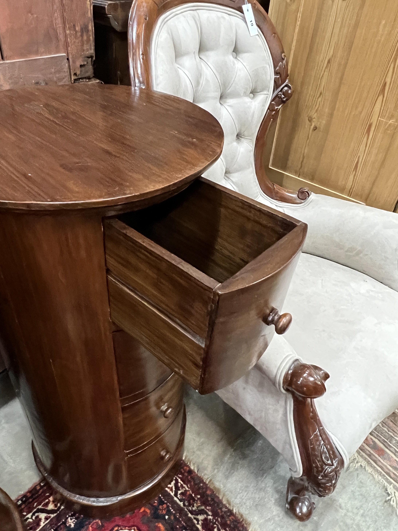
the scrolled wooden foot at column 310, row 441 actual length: 0.3 m
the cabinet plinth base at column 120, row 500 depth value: 1.3 m
